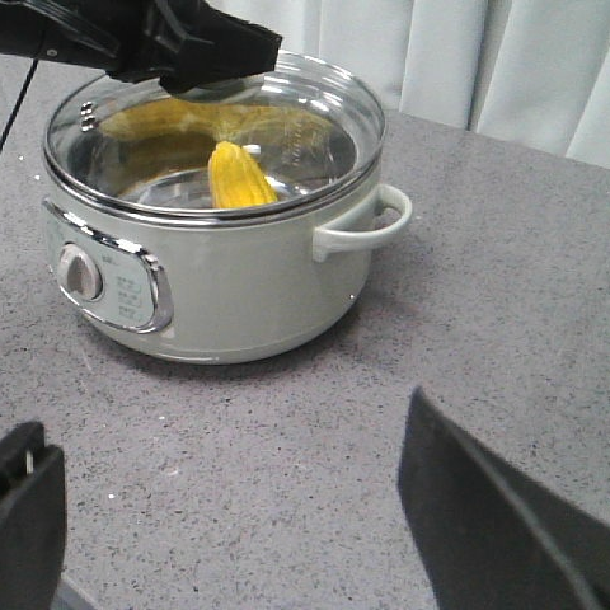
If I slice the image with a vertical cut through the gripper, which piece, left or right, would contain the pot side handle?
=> Right.
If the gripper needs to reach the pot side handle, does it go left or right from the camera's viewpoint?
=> Right.
